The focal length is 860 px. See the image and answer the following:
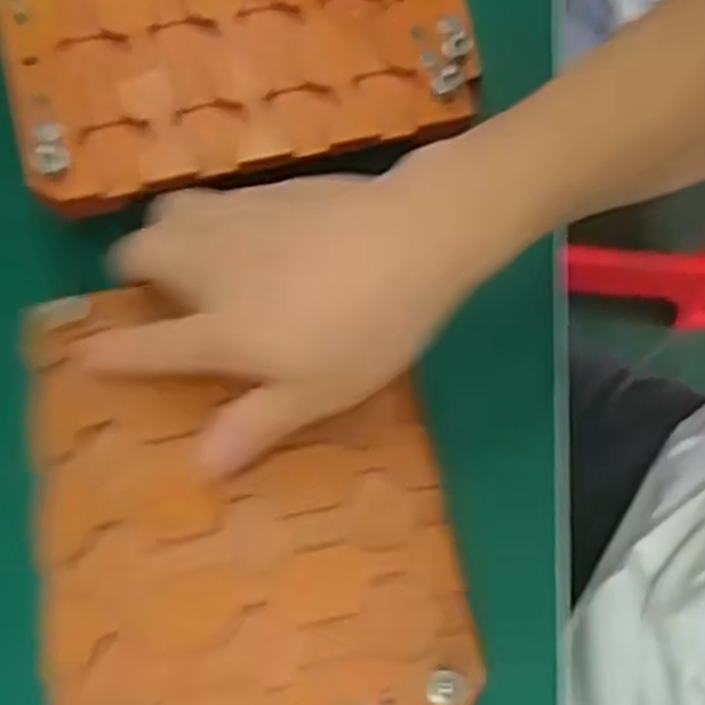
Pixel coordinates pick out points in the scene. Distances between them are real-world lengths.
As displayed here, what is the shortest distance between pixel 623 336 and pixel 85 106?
35.00 inches

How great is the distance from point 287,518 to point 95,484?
0.250 feet

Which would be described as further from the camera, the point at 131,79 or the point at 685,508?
the point at 685,508

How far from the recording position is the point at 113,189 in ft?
1.162

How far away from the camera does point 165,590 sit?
1.059 ft

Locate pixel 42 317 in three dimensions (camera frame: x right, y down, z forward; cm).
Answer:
(-12.7, -1.5, 36.0)

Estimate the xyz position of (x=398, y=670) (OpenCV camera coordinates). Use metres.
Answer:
(0.016, 0.113, 0.312)

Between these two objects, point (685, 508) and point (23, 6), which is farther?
point (685, 508)

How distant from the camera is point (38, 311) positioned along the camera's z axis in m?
0.360

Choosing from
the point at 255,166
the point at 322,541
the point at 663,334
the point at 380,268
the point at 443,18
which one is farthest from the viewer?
the point at 663,334

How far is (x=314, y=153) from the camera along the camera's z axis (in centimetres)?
36.9

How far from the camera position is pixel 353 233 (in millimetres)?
296

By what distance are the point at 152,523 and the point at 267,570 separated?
47 mm

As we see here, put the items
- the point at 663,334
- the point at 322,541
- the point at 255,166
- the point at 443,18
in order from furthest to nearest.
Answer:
the point at 663,334 → the point at 443,18 → the point at 255,166 → the point at 322,541

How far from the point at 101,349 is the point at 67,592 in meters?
0.093

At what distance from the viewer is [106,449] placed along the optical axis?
13.49 inches

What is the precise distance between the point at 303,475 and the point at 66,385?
0.339 feet

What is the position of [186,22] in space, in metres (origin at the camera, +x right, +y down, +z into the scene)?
(-0.076, -0.151, 0.395)

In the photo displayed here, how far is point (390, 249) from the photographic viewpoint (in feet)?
0.969

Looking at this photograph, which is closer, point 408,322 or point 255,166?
point 408,322

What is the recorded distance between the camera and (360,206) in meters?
0.297

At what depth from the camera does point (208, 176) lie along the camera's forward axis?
1.186 feet

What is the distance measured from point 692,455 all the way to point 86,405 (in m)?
0.306
